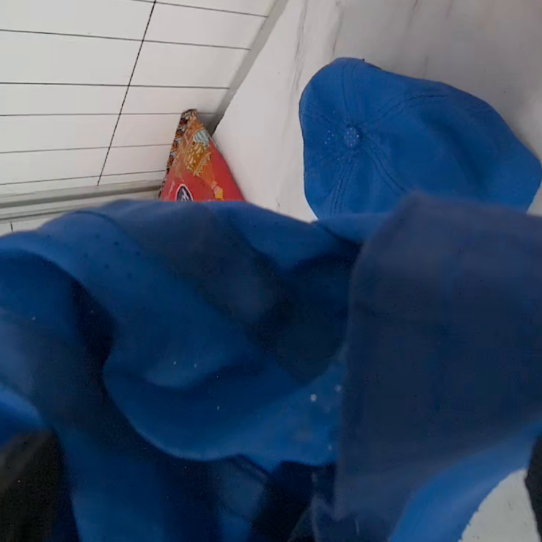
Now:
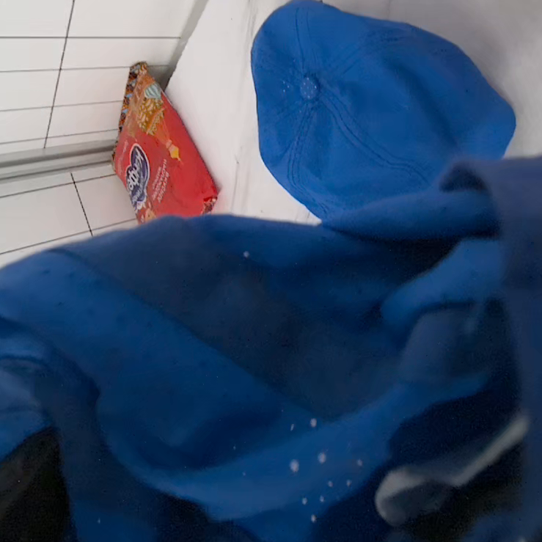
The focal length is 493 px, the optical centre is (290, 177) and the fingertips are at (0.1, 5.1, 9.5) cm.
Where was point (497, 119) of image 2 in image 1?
[524, 170]
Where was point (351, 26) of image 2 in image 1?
[392, 83]
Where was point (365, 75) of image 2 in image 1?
[404, 127]
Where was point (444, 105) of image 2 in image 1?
[477, 157]
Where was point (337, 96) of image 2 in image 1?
[377, 145]
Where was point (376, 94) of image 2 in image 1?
[413, 145]
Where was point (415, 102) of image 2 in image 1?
[449, 153]
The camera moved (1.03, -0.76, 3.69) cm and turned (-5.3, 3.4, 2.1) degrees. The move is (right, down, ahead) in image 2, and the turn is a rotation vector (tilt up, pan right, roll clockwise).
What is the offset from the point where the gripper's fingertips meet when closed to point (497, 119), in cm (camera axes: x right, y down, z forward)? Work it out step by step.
In image 1: (524, 170)
Lens distortion: small
Without the rotation = (524, 170) rotated by (5.3, -3.4, -2.1) degrees = (489, 117)
Parallax in x = 489 - 497 = -8 px, too small to triangulate
Depth: about 31.1 cm
Right of the camera: about 13.1 cm
Down from the camera: about -3.5 cm
Offset = (right, down, depth) - fingertips = (13.1, -3.5, 31.1) - (0.1, 5.1, 9.5) = (13.0, -8.6, 21.6) cm
Would the fingertips close on that exact spot? no
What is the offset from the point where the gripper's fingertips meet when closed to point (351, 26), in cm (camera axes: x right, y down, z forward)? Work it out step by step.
In image 1: (392, 83)
Lens distortion: small
Without the rotation = (392, 83) rotated by (5.3, -3.4, -2.1) degrees = (359, 33)
Parallax in x = 359 - 351 = 8 px, too small to triangulate
Depth: about 31.7 cm
Right of the camera: about 3.9 cm
Down from the camera: about -9.1 cm
Offset = (right, down, depth) - fingertips = (3.9, -9.1, 31.7) - (0.1, 5.1, 9.5) = (3.8, -14.2, 22.2) cm
Would the fingertips close on that exact spot? no
